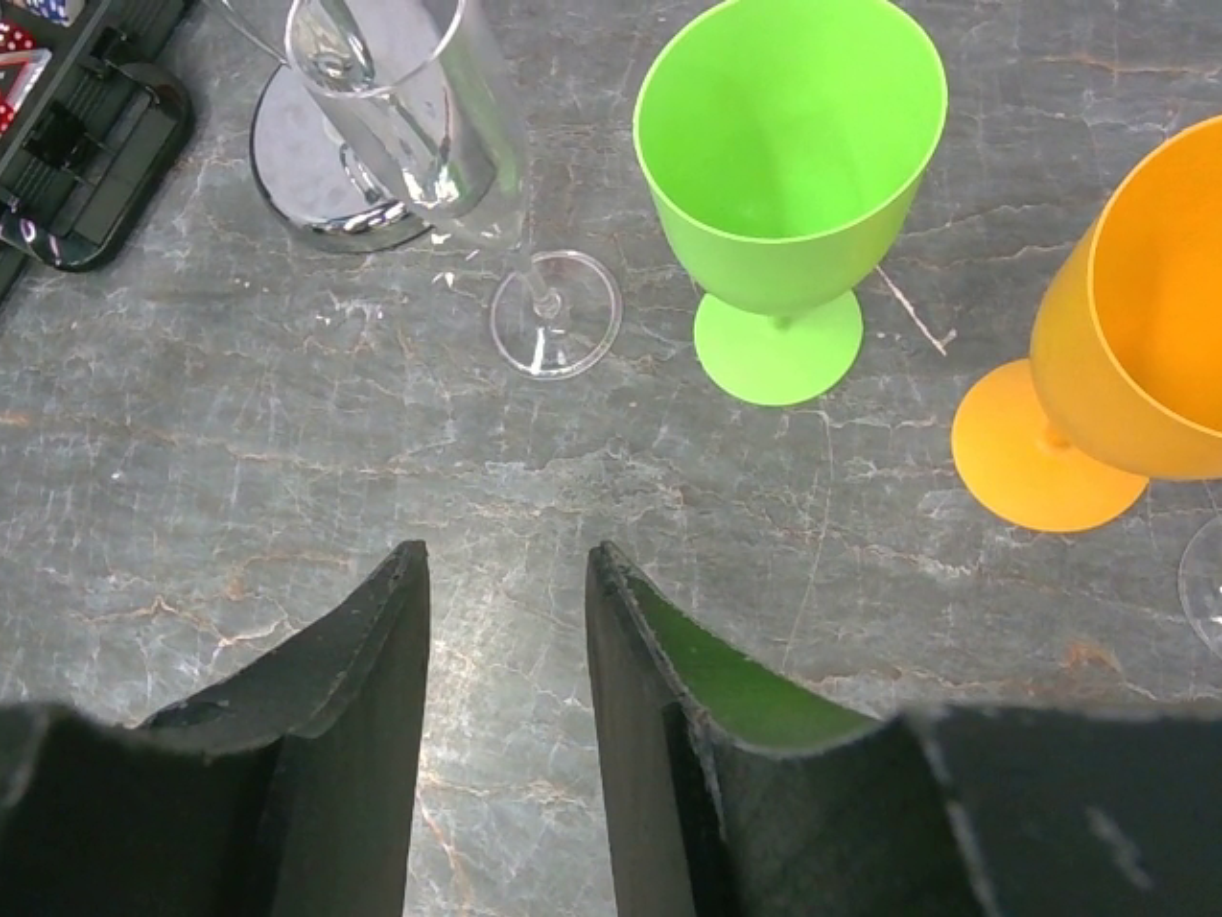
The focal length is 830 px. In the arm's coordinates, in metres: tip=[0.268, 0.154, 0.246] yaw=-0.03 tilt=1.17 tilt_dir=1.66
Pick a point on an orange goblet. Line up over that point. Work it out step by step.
Orange goblet: pixel (1205, 344)
Spot straight below the gripper: (658, 635)
Gap right in the image ≈ 0.185 m
Gap up in the image ≈ 0.081 m
Image right, in the arm's axes = (cos(yaw), sin(yaw)) = (cos(-0.03), sin(-0.03)) = (1.000, -0.030)
Image up, in the arm's axes = (-sin(yaw), cos(yaw)) = (0.030, 1.000)
Move = gap right × image right + gap up × image up = 0.185 × (1.000, -0.030) + 0.081 × (0.030, 1.000) = (0.187, 0.075) m
Goal = tip + move = (0.268, 0.154) + (0.187, 0.075) = (0.455, 0.229) m
Distance to move = √(0.187² + 0.075²) = 0.201 m
Lined up to begin with (within 0.02 m)? 0.201 ≥ 0.02, so no
